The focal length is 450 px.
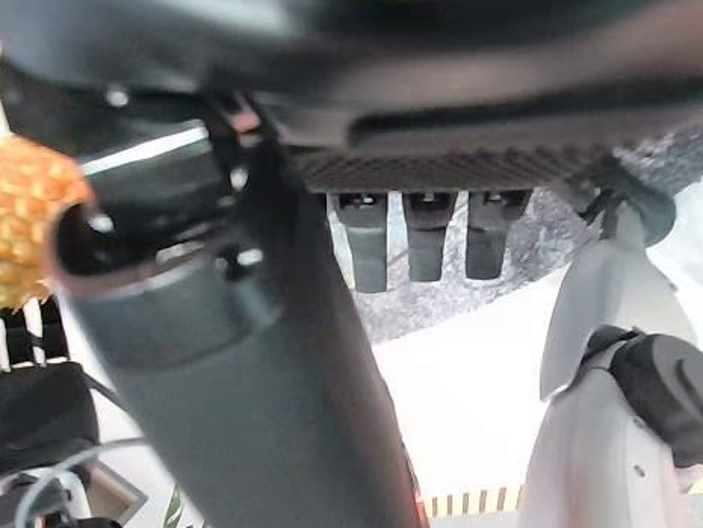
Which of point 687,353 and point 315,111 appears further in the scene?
point 687,353

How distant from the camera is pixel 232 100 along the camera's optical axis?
60mm

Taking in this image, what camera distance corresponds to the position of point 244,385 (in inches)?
2.46

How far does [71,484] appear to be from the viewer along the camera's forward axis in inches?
10.11

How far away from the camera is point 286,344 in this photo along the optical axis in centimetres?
6.3

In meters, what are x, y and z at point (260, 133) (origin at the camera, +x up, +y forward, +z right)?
(0.017, 0.064, -0.012)

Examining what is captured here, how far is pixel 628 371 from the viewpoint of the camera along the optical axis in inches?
10.72

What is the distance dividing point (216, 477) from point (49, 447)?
0.26 metres

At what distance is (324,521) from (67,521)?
258 mm

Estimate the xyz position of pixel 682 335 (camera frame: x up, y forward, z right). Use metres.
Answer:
(-0.054, 0.333, 0.255)

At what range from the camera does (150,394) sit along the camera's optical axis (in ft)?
0.21

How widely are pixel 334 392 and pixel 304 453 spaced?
0.035ft

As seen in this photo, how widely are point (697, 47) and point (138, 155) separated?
0.07m

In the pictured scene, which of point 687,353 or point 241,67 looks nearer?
point 241,67

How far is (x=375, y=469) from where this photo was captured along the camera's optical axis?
7.5cm

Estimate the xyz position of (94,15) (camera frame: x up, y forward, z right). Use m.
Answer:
(0.025, 0.051, -0.026)

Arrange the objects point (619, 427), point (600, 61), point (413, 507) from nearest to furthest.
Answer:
1. point (600, 61)
2. point (413, 507)
3. point (619, 427)

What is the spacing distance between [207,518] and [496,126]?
0.08 metres

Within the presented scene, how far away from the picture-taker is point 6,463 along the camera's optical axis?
0.820ft

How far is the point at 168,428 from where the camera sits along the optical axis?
6.6cm

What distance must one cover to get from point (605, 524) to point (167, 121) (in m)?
0.24

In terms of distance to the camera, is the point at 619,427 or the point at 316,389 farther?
the point at 619,427

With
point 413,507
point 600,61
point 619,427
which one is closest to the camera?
point 600,61
